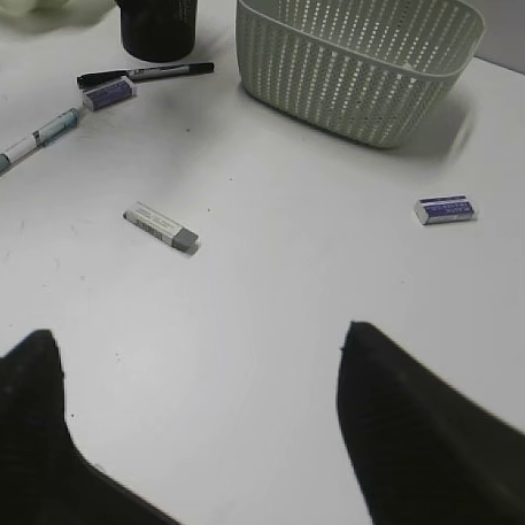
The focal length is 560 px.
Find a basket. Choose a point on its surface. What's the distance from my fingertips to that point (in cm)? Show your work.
Where the fingertips would meet: pixel (204, 371), depth ~ 12.1 cm
Basket: pixel (357, 62), depth ~ 44.7 cm
Forward = object depth - fingertip depth = 44.7 - 12.1 = 32.6 cm
Right of the fingertips ~ 11.8 cm
Down from the fingertips ~ -17.5 cm
Distance = sqrt(forward**2 + right**2 + down**2) = sqrt(32.6**2 + 11.8**2 + (-17.5)**2) = 38.8 cm
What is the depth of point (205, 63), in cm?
56.0
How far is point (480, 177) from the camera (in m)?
0.502
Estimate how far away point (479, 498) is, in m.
0.067
